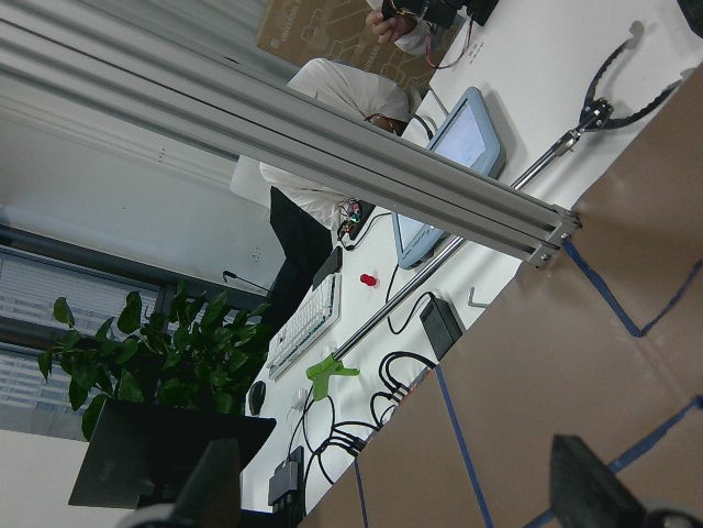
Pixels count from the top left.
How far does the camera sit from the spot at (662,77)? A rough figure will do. About 59 cm from the camera.
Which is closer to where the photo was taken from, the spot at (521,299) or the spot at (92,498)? Closer: the spot at (521,299)
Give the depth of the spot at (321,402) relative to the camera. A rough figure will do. It's about 118 cm away.
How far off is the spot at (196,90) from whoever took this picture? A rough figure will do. That's 39 cm.
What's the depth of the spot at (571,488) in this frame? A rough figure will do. Its depth is about 13 cm.
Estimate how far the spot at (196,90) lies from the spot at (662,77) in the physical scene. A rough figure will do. About 53 cm, straight-line.
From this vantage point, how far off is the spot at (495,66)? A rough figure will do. I'd say 92 cm.
